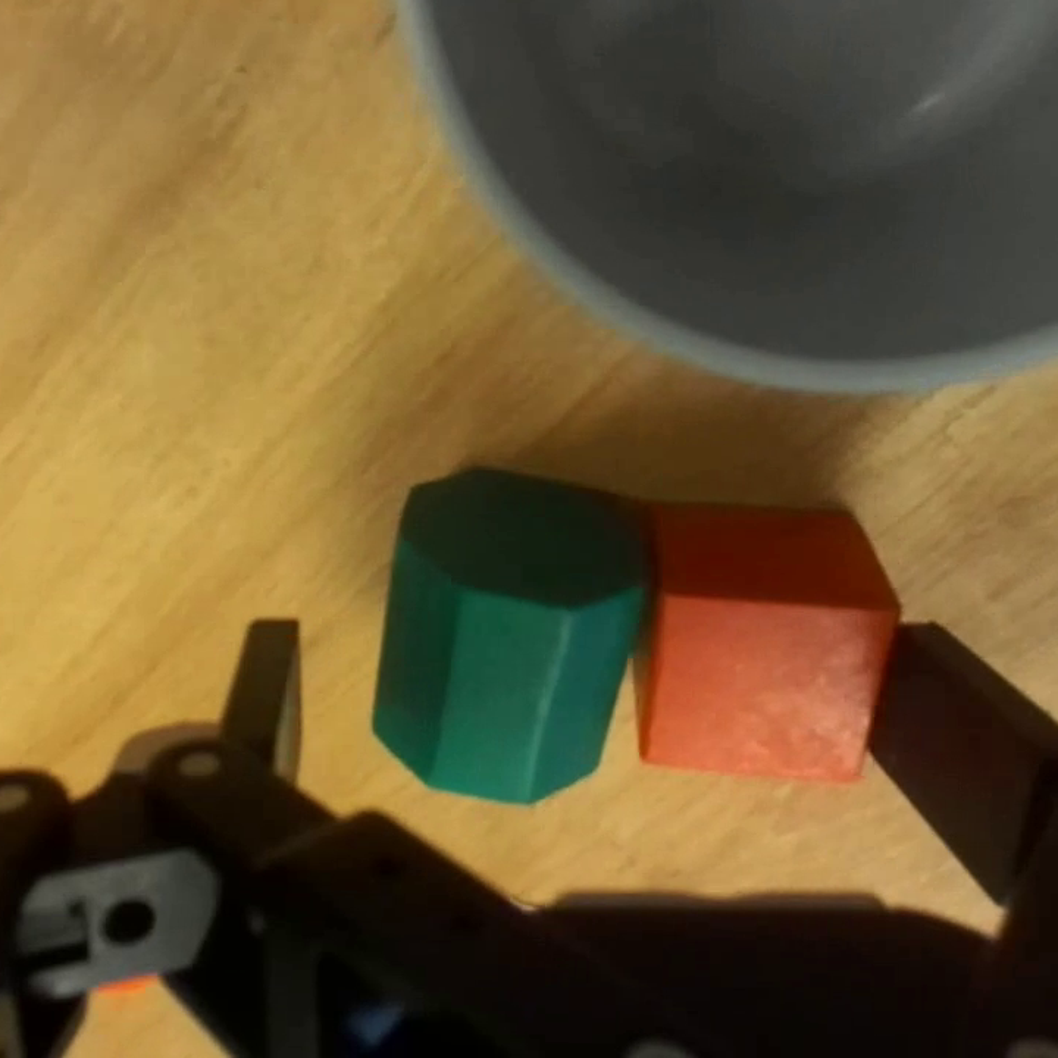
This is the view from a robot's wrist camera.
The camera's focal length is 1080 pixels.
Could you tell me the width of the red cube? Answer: Approximately 33 millimeters.
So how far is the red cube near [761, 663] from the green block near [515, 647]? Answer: About 35 millimeters apart.
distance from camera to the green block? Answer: I'd say 149 millimeters.
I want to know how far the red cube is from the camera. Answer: I'd say 152 millimeters.
